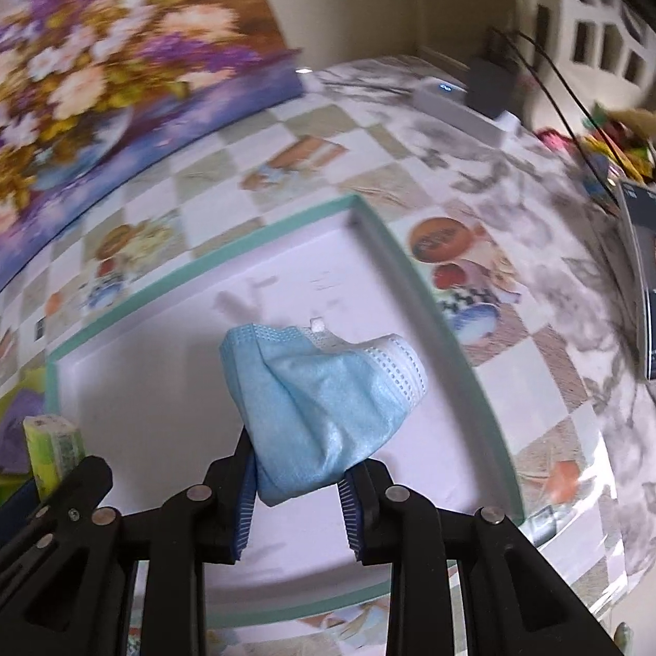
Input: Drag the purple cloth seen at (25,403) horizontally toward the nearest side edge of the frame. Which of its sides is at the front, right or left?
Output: Left.
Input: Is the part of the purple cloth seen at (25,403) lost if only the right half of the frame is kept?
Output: Yes.
